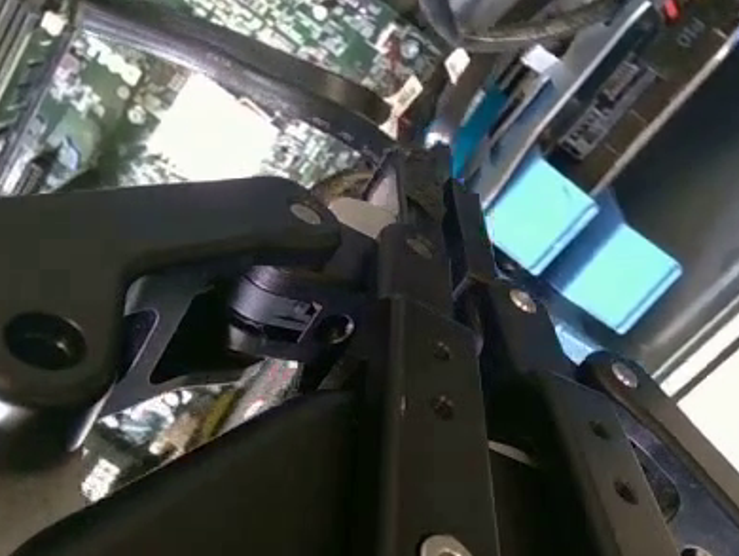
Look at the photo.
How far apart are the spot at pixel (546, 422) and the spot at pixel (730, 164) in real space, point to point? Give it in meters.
0.184 m
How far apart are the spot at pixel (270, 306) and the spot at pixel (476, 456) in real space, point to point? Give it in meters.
0.039 m
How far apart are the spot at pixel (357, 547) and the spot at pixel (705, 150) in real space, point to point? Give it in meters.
0.232 m
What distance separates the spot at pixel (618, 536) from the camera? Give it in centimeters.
7.5 cm
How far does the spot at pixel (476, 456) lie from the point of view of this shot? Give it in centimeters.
7.9 cm
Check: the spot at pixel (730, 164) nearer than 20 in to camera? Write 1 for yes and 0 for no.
1
